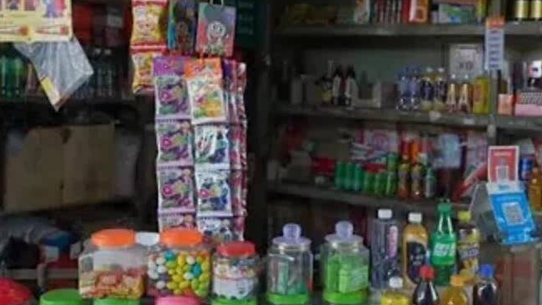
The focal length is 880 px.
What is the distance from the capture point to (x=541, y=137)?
198 inches

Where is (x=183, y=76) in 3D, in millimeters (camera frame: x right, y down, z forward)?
(-303, -264, 3034)

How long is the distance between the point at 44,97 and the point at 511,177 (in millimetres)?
2278

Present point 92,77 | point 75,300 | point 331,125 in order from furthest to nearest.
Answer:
point 331,125 > point 92,77 > point 75,300

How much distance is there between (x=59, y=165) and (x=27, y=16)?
5.51 feet

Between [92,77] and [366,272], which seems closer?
[366,272]

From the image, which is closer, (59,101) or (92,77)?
(59,101)

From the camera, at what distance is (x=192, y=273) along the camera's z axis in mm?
2723

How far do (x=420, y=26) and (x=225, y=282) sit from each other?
2.93m

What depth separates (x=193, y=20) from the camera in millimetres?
3141

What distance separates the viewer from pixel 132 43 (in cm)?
308

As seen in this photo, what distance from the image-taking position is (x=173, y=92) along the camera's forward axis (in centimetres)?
302

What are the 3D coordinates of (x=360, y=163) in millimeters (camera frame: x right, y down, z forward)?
(583, 72, 5690)

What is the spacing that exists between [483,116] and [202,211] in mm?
2401

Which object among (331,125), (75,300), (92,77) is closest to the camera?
(75,300)

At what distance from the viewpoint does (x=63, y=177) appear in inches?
176

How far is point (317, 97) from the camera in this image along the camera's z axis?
19.4 feet

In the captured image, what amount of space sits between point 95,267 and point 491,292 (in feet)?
4.03

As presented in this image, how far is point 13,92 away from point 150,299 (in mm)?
1590

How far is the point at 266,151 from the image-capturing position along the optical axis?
239 inches

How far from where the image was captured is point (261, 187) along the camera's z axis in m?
6.08

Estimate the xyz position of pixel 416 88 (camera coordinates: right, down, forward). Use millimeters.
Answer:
(893, -390, 5345)
